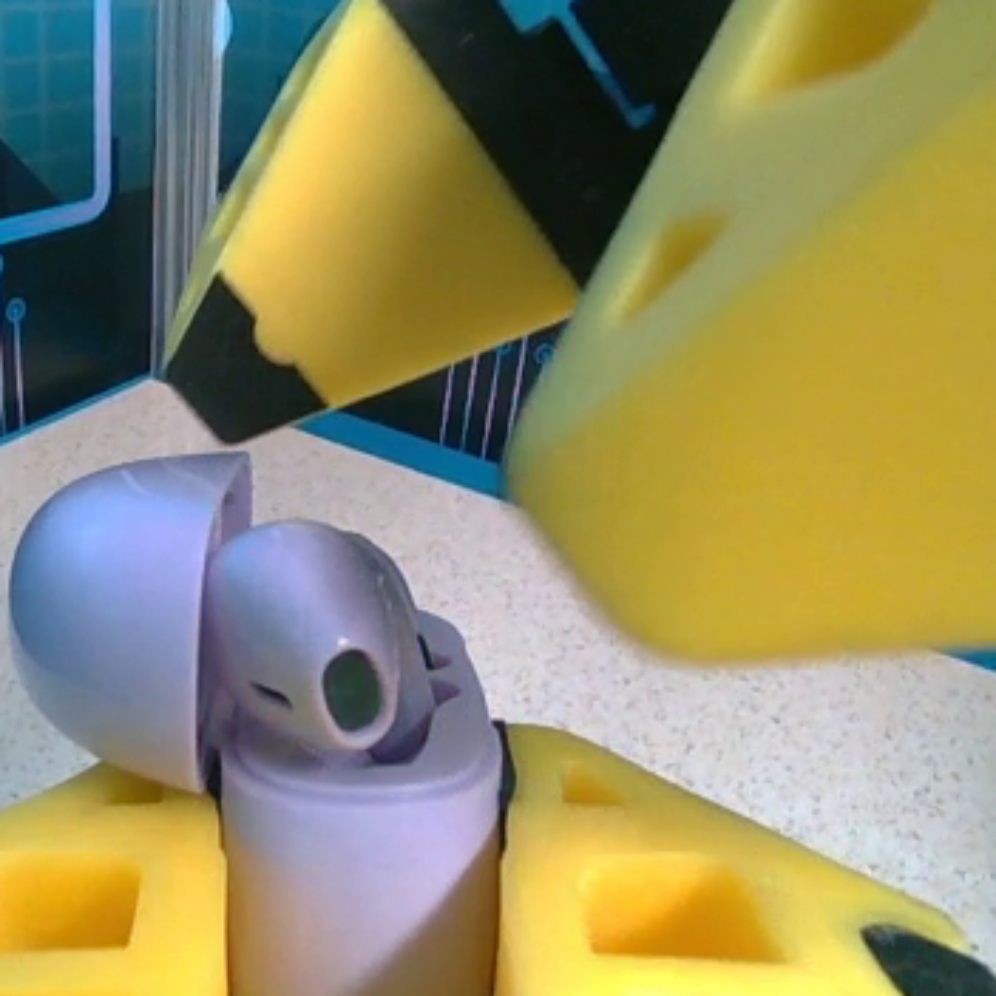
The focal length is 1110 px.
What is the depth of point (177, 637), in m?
0.070
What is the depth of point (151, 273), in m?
0.937
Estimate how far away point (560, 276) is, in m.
0.161
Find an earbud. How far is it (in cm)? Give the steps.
Position in the image: (313, 651)
Edges: (313, 750), (325, 526)
Size in the image = sqrt((325 - 313)^2 + (750 - 526)^2) = 224 px
Physical size ≈ 1.5 cm
Distance = focal length * physical size / size in the image = 1110 * 1.5 / 224 = 7.4 cm
